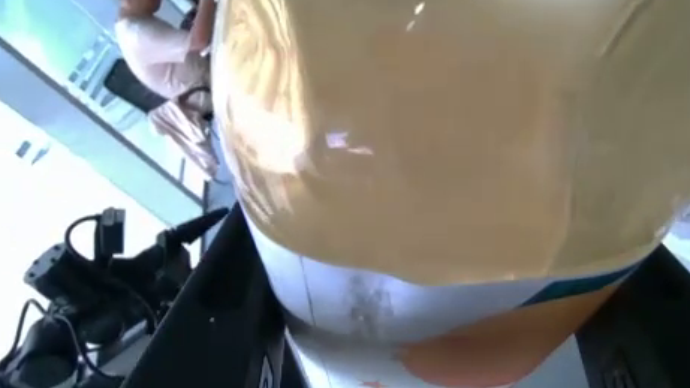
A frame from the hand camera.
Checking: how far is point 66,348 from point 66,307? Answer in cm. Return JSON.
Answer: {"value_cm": 4.1}
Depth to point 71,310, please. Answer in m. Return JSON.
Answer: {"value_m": 0.505}
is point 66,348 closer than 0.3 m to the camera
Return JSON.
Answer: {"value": false}
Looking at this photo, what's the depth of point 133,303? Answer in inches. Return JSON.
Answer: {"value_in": 20.6}
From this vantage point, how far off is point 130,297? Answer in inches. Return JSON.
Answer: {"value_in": 20.6}
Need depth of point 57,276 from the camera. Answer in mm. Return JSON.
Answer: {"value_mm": 495}
